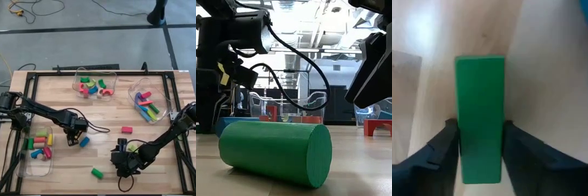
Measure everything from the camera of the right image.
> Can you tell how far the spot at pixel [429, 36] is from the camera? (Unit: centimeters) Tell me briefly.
The spot at pixel [429, 36] sits 8.1 cm from the camera.
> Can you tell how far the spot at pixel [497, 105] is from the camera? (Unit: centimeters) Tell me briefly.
The spot at pixel [497, 105] sits 8.8 cm from the camera.
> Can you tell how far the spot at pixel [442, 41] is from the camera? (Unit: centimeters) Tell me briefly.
The spot at pixel [442, 41] sits 8.3 cm from the camera.
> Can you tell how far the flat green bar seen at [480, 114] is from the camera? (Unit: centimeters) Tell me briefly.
The flat green bar seen at [480, 114] sits 8.9 cm from the camera.
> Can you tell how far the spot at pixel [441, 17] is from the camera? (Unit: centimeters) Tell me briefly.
The spot at pixel [441, 17] sits 7.9 cm from the camera.
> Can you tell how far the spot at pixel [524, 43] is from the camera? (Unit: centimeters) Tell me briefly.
The spot at pixel [524, 43] sits 9.0 cm from the camera.
